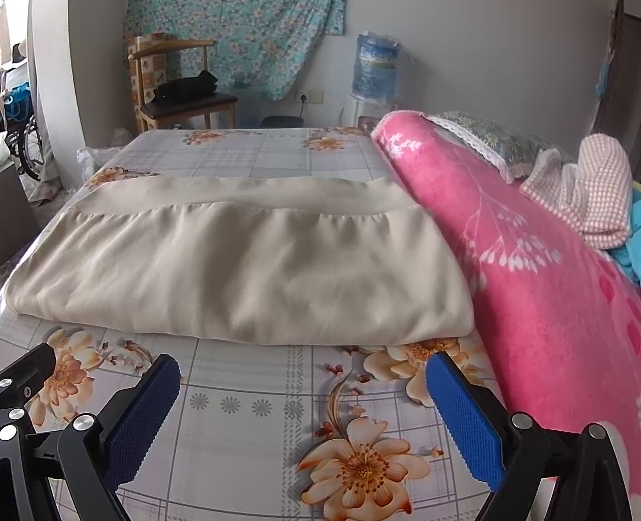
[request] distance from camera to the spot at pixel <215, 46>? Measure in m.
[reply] 1.438 m
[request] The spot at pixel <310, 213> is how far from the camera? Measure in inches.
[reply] 13.1 in
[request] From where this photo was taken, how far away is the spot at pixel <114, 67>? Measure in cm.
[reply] 125.6 cm
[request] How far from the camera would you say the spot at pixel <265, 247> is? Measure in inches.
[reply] 11.4 in
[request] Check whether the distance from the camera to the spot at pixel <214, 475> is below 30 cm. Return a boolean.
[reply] true
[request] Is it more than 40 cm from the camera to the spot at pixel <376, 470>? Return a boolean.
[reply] false
